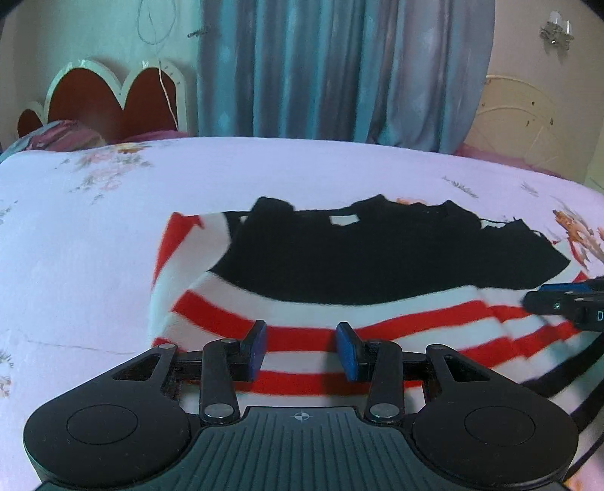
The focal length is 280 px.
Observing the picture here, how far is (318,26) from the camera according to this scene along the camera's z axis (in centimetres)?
102.4

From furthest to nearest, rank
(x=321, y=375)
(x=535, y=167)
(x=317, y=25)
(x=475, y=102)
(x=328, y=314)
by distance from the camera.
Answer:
(x=535, y=167), (x=475, y=102), (x=317, y=25), (x=328, y=314), (x=321, y=375)

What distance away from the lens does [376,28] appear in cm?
100.3

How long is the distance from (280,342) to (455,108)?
1.605m

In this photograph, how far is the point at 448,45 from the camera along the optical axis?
3.305 feet

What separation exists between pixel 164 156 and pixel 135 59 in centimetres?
142.3

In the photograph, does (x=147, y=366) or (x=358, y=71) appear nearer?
(x=147, y=366)

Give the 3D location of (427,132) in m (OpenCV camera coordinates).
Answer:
(0.676, -0.703, 1.303)

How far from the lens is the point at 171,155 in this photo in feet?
1.136

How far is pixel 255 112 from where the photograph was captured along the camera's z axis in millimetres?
1296

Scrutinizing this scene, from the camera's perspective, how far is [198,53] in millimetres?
1062

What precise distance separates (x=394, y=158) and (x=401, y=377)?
1.216 feet

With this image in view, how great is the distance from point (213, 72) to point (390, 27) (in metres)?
0.933

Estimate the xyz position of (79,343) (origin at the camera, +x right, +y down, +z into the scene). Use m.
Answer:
(-0.161, 0.058, 0.150)

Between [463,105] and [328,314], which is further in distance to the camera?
[463,105]

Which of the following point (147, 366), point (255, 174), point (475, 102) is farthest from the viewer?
point (475, 102)

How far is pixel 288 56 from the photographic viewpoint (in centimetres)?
112.2

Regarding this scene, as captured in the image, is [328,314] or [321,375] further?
[328,314]

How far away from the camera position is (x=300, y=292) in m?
0.181

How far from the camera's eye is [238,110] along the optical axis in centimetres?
128.2

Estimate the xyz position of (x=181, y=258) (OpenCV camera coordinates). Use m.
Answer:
(-0.086, -0.002, 0.188)

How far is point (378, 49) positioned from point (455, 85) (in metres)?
0.454

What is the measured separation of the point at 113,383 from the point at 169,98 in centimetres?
162.7
